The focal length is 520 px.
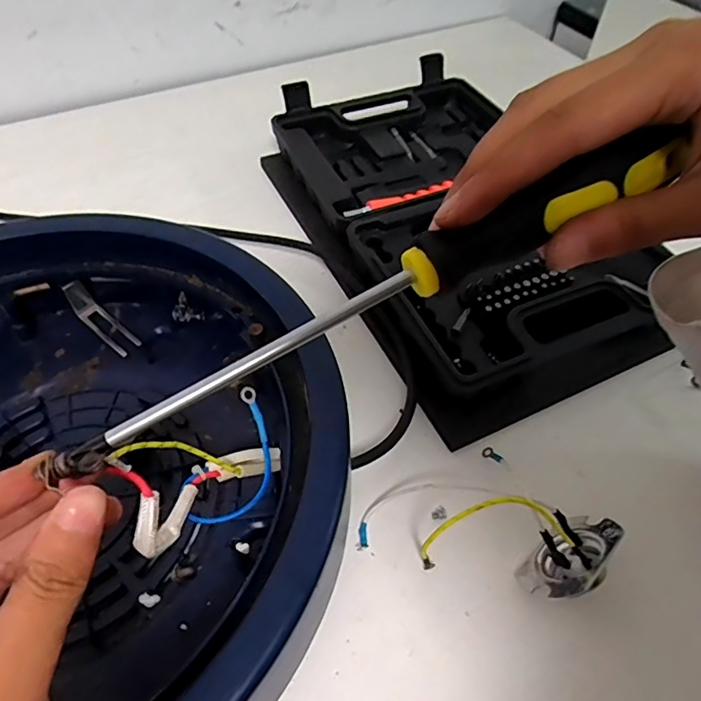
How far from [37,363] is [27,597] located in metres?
0.246

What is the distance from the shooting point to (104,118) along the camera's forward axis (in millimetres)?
571

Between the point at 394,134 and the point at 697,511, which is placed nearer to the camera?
the point at 697,511

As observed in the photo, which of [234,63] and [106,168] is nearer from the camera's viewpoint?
[106,168]

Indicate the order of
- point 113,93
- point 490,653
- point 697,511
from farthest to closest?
point 113,93 > point 697,511 > point 490,653

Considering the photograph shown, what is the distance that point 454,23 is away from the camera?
771mm

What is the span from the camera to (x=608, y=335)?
1.123 ft

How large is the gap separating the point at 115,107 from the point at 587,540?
0.621 metres

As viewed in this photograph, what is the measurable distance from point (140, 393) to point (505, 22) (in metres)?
0.716

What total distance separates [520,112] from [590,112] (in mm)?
24

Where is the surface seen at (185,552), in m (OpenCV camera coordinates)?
(-0.087, 0.106, 0.275)

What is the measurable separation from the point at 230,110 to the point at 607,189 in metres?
0.513

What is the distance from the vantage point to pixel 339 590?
0.275 m

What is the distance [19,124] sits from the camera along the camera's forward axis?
550mm

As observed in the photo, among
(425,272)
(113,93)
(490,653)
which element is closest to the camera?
(425,272)

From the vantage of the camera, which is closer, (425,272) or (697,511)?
(425,272)

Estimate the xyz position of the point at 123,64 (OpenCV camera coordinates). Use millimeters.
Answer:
(-243, -306, 559)

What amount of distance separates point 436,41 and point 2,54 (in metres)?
0.518

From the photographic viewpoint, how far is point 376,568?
28.3cm

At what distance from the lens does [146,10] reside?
1.762 ft

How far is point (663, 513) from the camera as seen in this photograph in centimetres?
31.8

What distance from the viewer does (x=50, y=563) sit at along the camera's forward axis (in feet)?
0.466

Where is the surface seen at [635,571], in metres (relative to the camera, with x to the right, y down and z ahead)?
(0.170, 0.132, 0.312)
